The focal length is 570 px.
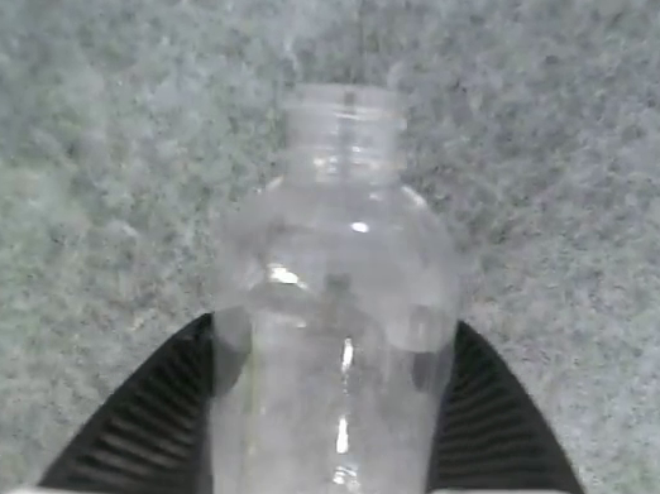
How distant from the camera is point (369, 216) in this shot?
0.393 feet

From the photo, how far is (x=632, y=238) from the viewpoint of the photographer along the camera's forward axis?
13.7 centimetres

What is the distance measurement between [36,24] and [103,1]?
0.57 inches

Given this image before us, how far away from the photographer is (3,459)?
0.499ft

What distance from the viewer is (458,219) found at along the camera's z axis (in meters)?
0.133

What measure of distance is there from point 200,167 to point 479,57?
0.065m

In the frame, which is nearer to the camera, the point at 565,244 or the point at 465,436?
the point at 465,436

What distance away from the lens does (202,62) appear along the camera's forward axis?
119mm

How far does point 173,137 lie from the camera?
124mm

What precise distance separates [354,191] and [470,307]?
46 mm

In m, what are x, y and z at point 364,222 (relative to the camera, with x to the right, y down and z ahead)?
(0.007, -0.005, 0.120)

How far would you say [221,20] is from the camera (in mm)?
116

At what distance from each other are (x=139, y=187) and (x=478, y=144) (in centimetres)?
7.6

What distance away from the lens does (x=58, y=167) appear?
4.93 inches

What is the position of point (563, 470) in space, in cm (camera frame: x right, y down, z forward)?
(3.4, 3.2, 8.3)

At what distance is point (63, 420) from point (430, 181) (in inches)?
4.34

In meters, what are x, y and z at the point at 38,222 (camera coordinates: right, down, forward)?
(-0.066, -0.005, 0.130)

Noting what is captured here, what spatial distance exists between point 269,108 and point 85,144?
4.1 cm

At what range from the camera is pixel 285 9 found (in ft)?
0.380

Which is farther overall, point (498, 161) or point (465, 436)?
point (498, 161)

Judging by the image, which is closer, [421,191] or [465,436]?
[465,436]
